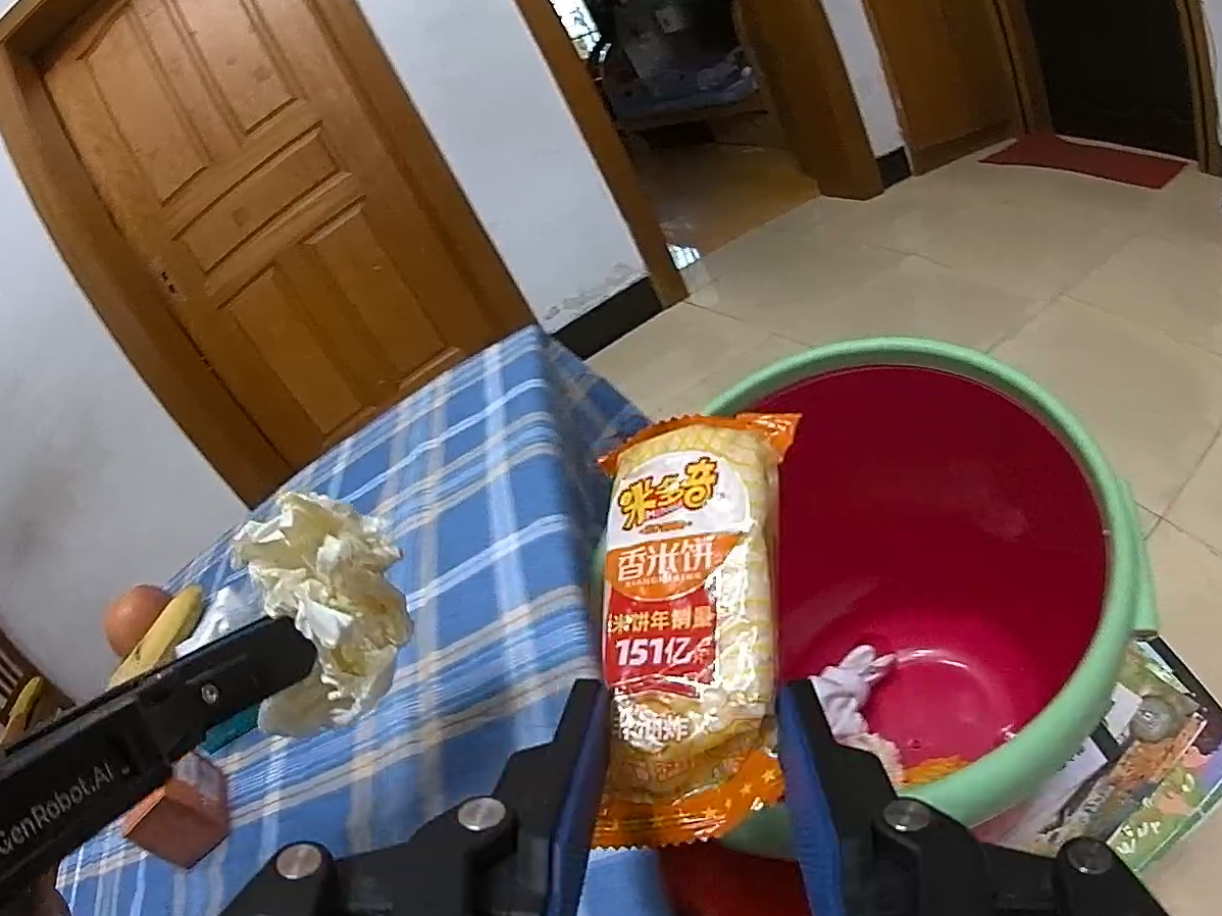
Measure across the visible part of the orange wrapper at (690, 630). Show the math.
True span ≈ 3.6 cm
Edges: (603, 628), (775, 632)
Span in pixels = √((775 - 603)² + (632 - 628)²) = 172 px
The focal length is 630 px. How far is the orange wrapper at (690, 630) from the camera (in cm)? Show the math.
Distance = focal length × true span / span in pixels = 630 × 3.6 / 172 = 13.2 cm
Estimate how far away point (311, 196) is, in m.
1.319
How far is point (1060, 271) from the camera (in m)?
1.236
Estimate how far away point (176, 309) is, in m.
1.262
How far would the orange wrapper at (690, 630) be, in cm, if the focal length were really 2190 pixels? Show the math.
Distance = focal length × true span / span in pixels = 2190 × 3.6 / 172 = 45.8 cm
